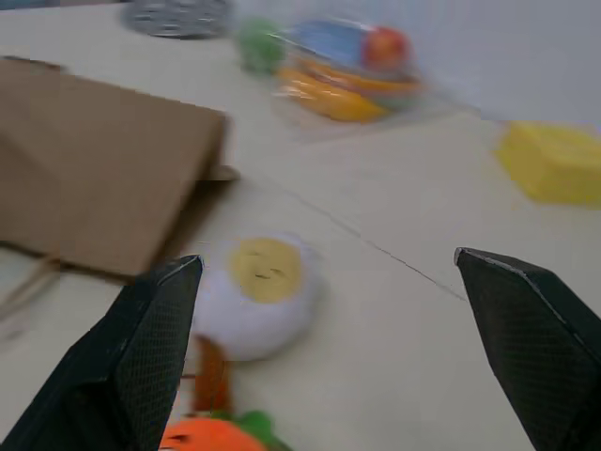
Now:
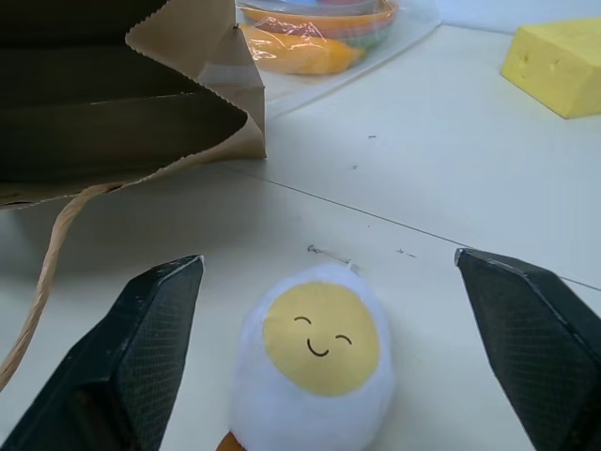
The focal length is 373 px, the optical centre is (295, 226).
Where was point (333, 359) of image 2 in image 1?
[266, 278]
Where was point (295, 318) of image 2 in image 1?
[250, 251]
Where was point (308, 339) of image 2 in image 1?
[255, 266]
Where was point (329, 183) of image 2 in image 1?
[318, 195]
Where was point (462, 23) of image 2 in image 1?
[478, 110]
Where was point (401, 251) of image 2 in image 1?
[353, 252]
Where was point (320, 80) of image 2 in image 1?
[342, 124]
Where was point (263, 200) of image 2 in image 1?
[264, 193]
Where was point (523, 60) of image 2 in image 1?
[510, 147]
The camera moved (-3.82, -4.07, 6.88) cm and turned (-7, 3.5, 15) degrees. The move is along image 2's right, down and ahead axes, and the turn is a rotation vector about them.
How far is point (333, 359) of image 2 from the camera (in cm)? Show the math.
Same point in image 1: (266, 278)
Lens distortion: small
Corrected for the turn = (266, 278) rotated by (7, -3.5, -15) degrees = (252, 241)
Disparity in y = 241 − 359 = -118 px
Pixels from centre = 241 − 226 = 15 px
Depth = (focal length × move down − pixels from centre × move ahead) / disparity = (373 × (-4.07) − 15 × 6.88) / (-118) = (-1518.11 − 103.2) / (-118) = -1621.31 / (-118) = 13.7 cm
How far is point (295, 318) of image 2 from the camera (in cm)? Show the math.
Same point in image 1: (250, 251)
Lens distortion: small
Corrected for the turn = (250, 251) rotated by (7, -3.5, -15) degrees = (229, 220)
Disparity in y = 220 − 318 = -98 px
Pixels from centre = 220 − 226 = -6 px
Depth = (focal length × move down − pixels from centre × move ahead) / disparity = (373 × (-4.07) − (-6) × 6.88) / (-98) = (-1518.11 − (-41.28)) / (-98) = -1476.83 / (-98) = 15.1 cm
